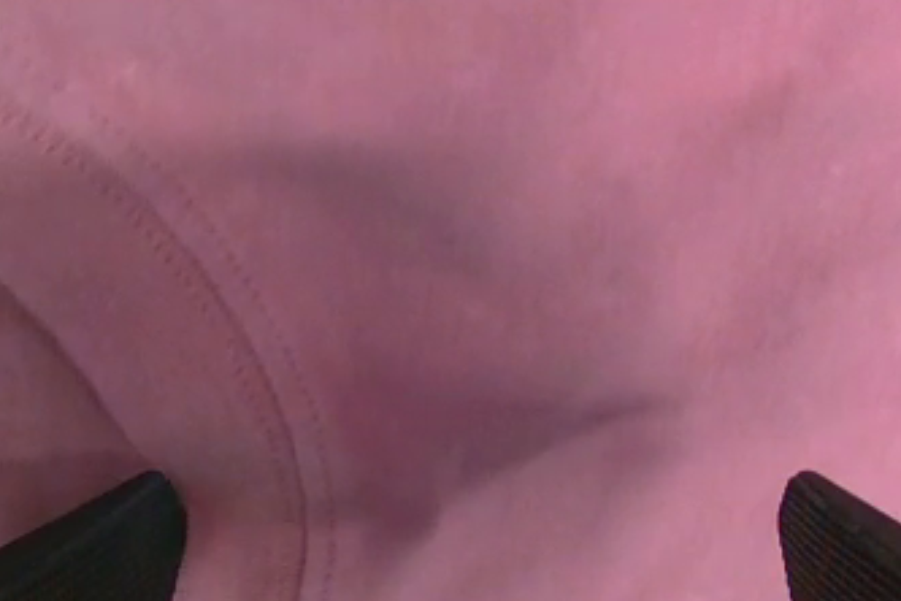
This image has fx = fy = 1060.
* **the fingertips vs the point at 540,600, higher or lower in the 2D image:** higher
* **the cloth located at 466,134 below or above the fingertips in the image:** above
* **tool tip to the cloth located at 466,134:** 5.0cm
